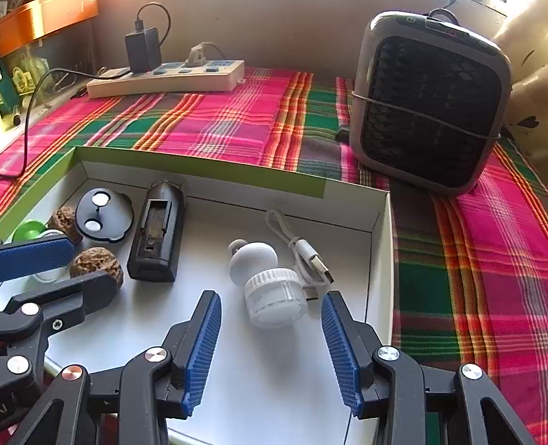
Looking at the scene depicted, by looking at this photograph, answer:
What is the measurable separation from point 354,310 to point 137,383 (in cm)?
11.2

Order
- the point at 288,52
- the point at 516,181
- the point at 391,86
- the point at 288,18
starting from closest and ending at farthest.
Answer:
the point at 391,86
the point at 516,181
the point at 288,18
the point at 288,52

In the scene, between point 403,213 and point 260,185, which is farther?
point 403,213

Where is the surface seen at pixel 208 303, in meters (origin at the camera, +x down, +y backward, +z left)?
(0.031, -0.106, 0.025)

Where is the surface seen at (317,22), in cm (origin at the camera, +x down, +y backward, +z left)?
(-33.1, -39.4, -7.3)

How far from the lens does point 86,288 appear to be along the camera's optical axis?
102 millimetres

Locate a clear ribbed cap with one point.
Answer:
(271, 292)

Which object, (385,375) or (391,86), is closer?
(385,375)

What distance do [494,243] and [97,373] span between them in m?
0.255

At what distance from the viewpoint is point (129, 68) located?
0.391m

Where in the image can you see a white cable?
[304,249]

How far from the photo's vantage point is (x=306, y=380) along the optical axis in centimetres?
11.8

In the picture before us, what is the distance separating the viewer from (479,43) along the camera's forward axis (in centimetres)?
12.9

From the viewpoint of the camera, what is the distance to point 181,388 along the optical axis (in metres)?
0.068

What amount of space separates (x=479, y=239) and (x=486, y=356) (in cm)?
9.5

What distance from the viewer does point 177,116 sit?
0.966ft

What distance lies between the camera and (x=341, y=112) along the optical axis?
1.032 ft

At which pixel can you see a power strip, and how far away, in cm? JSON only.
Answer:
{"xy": [167, 79], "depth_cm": 34.5}

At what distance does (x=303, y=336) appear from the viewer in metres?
0.133

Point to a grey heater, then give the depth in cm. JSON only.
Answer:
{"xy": [431, 108], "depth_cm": 16.8}

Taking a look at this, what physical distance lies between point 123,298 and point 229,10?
0.493 metres
